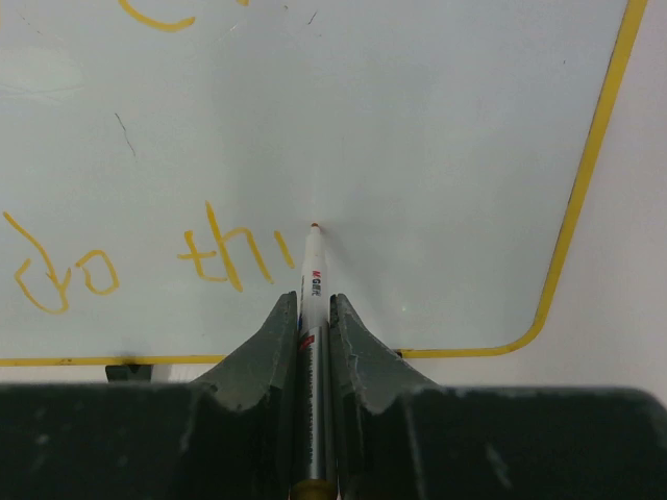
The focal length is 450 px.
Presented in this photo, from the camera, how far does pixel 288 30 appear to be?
16.5 cm

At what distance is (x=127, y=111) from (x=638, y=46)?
394 mm

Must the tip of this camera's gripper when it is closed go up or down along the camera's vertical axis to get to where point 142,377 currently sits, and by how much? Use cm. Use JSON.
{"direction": "down", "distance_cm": 6.2}

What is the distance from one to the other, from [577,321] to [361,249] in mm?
170

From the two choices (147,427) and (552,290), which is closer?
(147,427)

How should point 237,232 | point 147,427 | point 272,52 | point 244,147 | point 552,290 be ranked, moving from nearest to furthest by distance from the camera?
point 147,427 < point 272,52 < point 244,147 < point 237,232 < point 552,290

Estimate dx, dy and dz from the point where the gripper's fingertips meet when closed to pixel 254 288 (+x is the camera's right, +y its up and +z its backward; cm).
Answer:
(-3.6, -0.3, -8.8)

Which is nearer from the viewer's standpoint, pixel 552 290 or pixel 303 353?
pixel 303 353

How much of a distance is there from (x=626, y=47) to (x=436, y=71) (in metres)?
0.070

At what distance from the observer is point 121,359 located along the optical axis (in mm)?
270

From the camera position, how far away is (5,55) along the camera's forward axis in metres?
0.169

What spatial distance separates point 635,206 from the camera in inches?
12.72

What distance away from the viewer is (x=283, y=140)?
19.1 centimetres

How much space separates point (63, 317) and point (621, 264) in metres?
0.357

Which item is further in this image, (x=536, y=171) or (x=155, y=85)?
(x=536, y=171)

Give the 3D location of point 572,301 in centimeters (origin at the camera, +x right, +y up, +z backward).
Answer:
(15.8, -3.4, -30.1)

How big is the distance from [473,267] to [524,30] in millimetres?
109

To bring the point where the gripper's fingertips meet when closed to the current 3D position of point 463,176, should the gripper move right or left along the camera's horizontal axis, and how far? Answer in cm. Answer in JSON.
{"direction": "right", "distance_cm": 6.3}

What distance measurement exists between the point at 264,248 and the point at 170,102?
8.0 cm

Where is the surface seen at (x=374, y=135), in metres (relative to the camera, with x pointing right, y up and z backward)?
(0.017, 0.048, -0.190)

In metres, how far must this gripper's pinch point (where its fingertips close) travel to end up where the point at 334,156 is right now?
0.074

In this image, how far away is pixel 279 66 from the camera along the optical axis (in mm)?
173

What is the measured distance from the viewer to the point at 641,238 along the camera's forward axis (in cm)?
31.5

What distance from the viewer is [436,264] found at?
0.749 feet

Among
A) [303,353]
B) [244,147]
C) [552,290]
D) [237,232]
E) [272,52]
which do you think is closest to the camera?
[303,353]

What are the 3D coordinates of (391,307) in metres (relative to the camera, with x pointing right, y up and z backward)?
(0.031, -0.031, -0.245)

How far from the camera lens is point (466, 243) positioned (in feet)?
0.726
